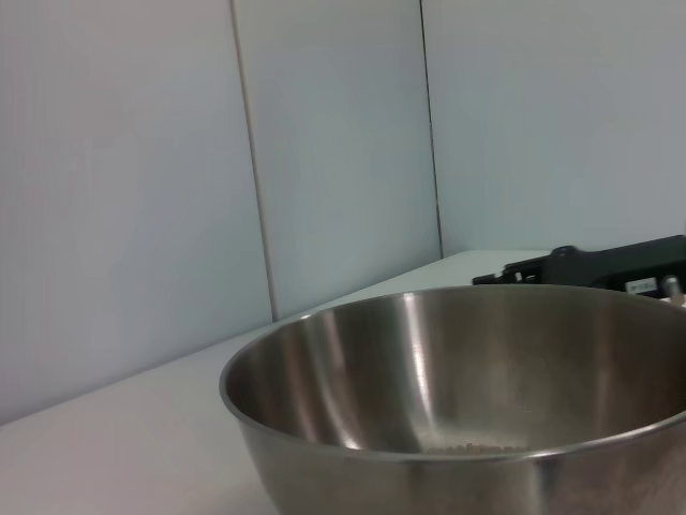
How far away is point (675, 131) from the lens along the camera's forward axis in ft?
2.564

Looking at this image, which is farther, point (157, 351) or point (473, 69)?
point (473, 69)

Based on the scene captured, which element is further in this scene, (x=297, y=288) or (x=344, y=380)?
(x=297, y=288)

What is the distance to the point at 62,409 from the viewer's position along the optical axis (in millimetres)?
547

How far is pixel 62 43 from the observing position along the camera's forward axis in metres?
0.555

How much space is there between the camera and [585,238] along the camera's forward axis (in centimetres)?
88.6

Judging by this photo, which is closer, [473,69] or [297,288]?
[297,288]

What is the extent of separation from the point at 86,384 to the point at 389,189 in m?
0.492

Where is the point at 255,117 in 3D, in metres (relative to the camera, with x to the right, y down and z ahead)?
(-0.088, -0.157, 0.720)

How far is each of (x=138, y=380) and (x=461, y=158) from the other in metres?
0.587

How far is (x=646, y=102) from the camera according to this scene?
2.601 ft

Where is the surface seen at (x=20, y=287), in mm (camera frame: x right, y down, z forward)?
(-259, 22, 542)

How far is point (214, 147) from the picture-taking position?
2.231 feet

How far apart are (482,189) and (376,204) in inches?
6.95

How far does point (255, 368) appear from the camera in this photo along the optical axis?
33.5 cm

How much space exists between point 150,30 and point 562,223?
0.585 m

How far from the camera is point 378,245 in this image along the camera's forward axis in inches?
35.66
